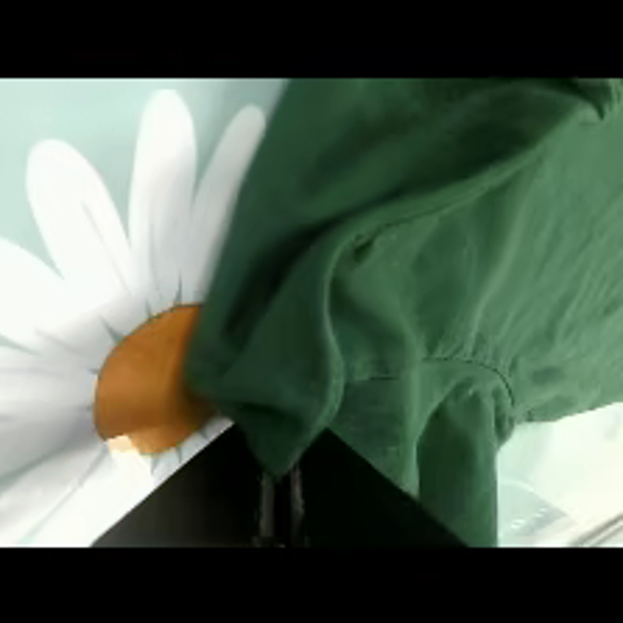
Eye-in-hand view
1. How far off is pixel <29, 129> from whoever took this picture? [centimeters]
~10.2cm.
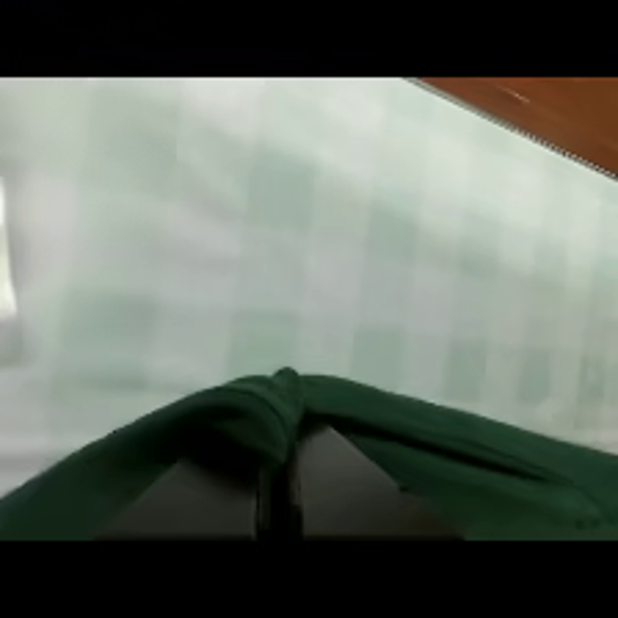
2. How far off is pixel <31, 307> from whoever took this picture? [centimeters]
~26.2cm.
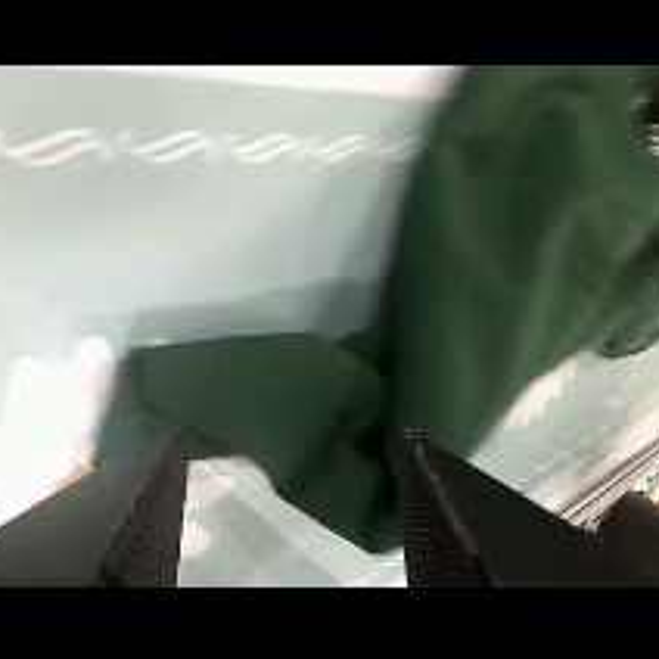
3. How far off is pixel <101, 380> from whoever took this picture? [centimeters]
~22.0cm.
